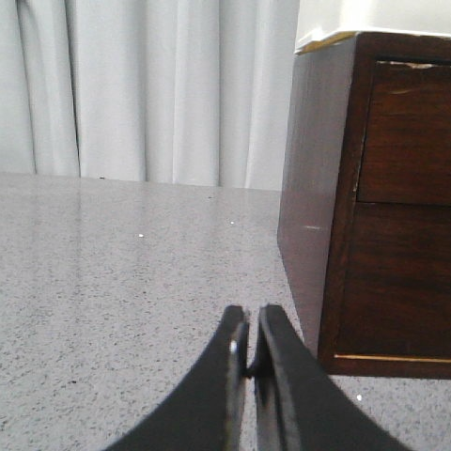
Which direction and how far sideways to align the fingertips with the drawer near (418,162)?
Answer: Right by 96 millimetres
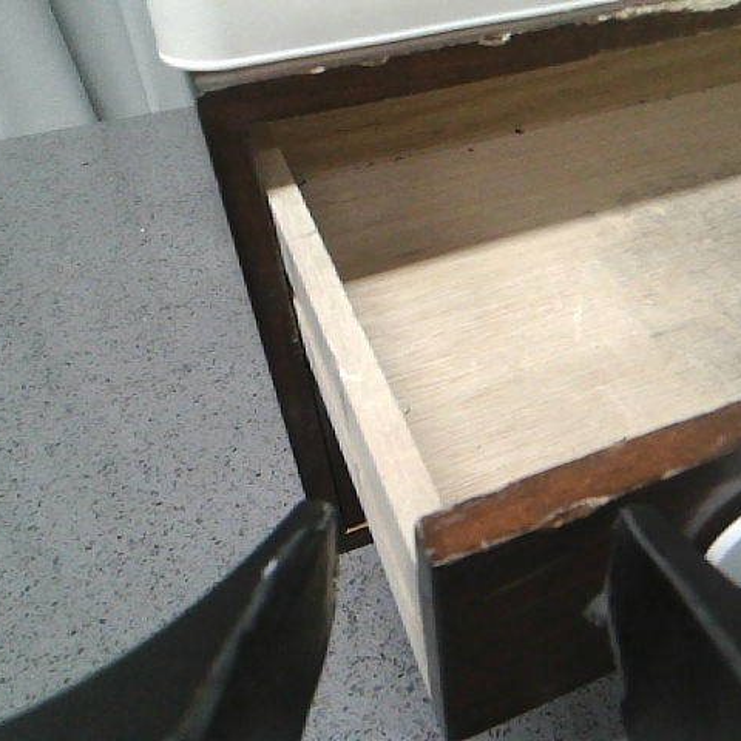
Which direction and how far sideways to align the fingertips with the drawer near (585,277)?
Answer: Right by 42 millimetres
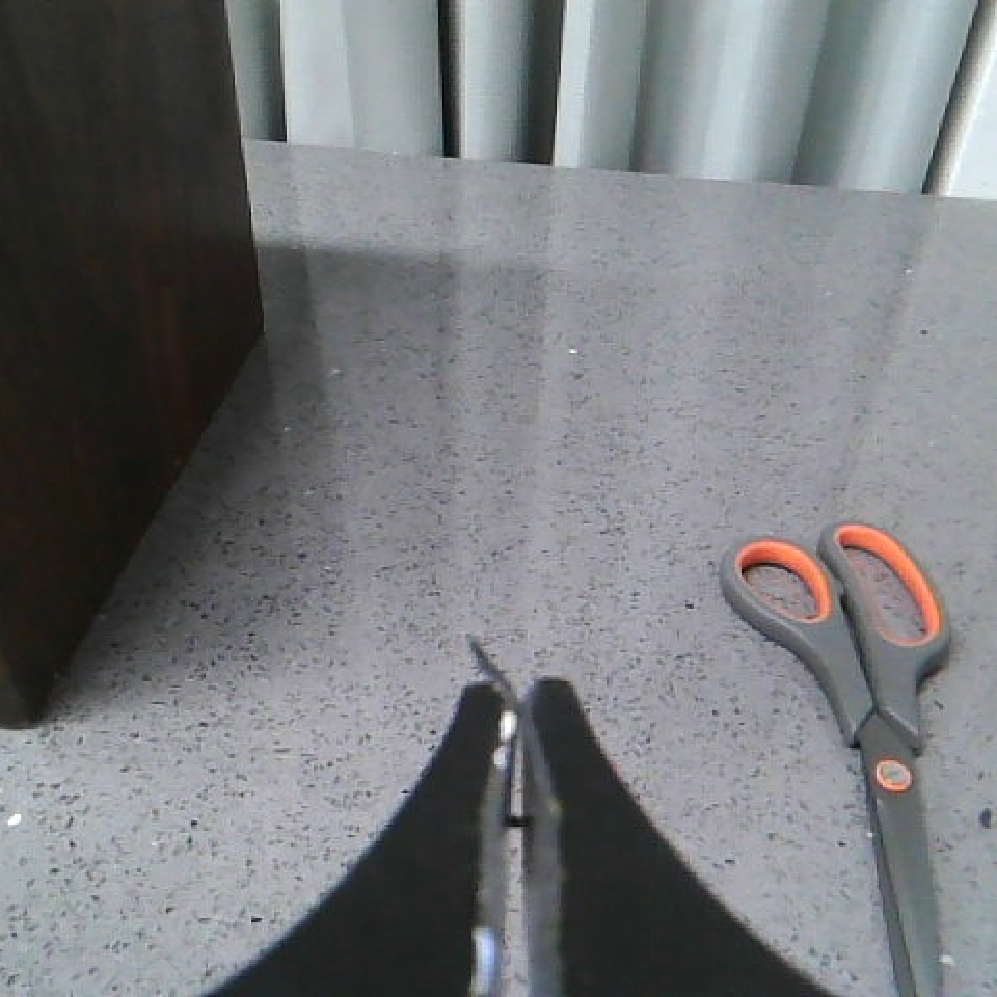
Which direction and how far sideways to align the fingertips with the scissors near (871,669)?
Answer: Right by 120 millimetres
